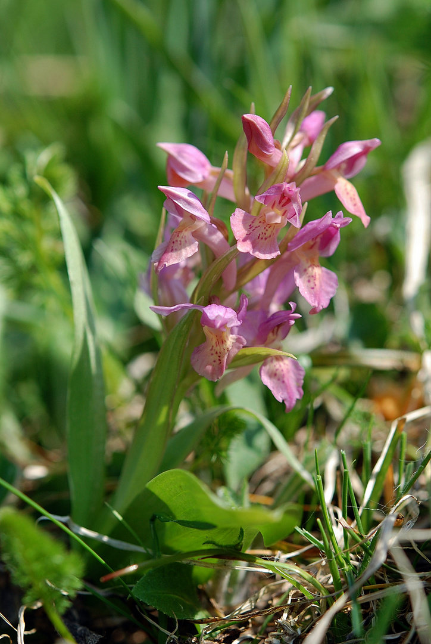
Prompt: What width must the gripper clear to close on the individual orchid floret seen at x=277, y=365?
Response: 14 mm

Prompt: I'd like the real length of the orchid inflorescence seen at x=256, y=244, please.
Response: 57 mm

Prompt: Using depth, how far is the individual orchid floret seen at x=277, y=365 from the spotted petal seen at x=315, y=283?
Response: 17 mm

